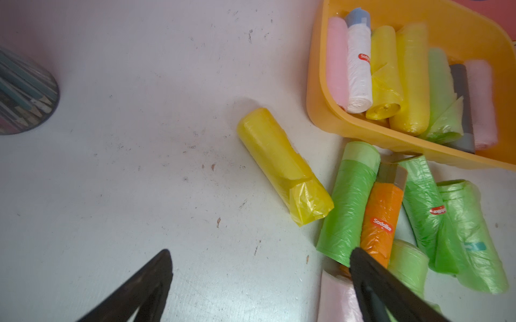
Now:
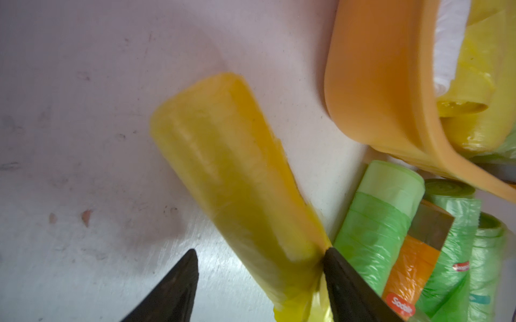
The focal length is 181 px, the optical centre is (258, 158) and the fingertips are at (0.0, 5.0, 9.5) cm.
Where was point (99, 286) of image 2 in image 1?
[215, 197]
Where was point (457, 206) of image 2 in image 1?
[413, 166]
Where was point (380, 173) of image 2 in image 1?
[350, 147]
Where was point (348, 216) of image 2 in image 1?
[337, 176]
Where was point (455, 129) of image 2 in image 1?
[398, 122]
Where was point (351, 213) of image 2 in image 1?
[337, 172]
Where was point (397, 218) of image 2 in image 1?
[360, 166]
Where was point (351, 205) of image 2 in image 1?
[338, 170]
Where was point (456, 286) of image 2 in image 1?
[438, 227]
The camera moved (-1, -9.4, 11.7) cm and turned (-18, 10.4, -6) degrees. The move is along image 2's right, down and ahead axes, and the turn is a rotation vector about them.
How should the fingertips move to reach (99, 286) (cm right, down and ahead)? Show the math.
Match in image 1: (215, 197)
Lens distortion: small
Corrected for the turn = (215, 197) rotated by (18, -10.4, 6) degrees = (178, 133)
Shift in y = 133 - 286 = -153 px
Pixels from centre = 133 - 158 = -25 px
Depth = (focal length * move down - pixels from centre * move ahead) / shift = (181 * (-9.4) - (-25) * 11.7) / (-153) = (-1701.4 - (-292.5)) / (-153) = -1408.9 / (-153) = 9.2 cm
Right of the camera ≈ -8.2 cm
Down from the camera ≈ 6.2 cm
From the fingertips = (right, down, depth) - fingertips = (-8.2, 6.2, 9.2) - (0.0, 5.0, 9.5) = (-8.2, 1.2, -0.3) cm
Between the fingers? no
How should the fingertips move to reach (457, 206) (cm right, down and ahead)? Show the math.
Match in image 1: (413, 166)
Lens distortion: small
Corrected for the turn = (413, 166) rotated by (18, -10.4, 6) degrees = (367, 124)
Shift in x = 367 - 457 = -90 px
Pixels from centre = 367 - 258 = 109 px
Depth = (focal length * move right - pixels from centre * move ahead) / shift = (181 * (-1) - 109 * 11.7) / (-90) = (-181 - 1275.3) / (-90) = -1456.3 / (-90) = 16.2 cm
Right of the camera ≈ 17.9 cm
Down from the camera ≈ 4.1 cm
From the fingertips = (right, down, depth) - fingertips = (17.9, 4.1, 16.2) - (0.0, 5.0, 9.5) = (17.9, -0.9, 6.7) cm
Between the fingers? no
